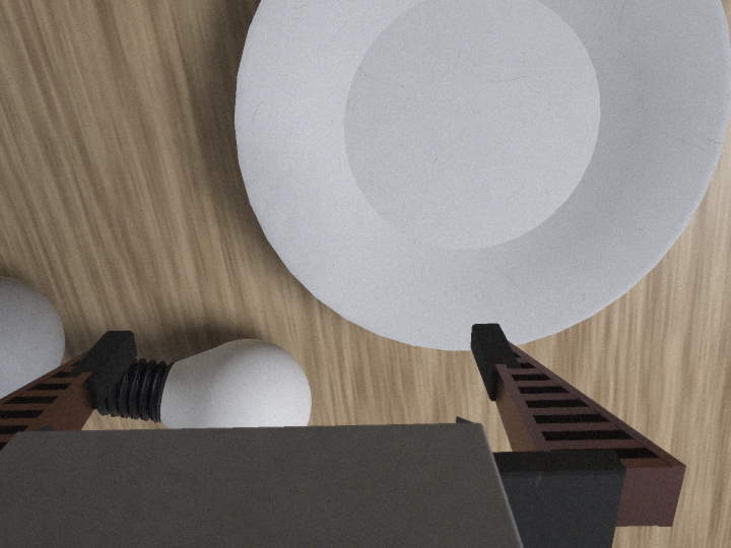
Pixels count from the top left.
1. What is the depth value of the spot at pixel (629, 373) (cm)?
About 26.9 cm
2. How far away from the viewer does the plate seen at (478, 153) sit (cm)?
About 22.5 cm
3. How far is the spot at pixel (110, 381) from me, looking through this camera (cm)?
About 14.3 cm
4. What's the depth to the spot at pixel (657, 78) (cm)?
About 20.6 cm
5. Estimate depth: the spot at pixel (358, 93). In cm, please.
About 21.6 cm
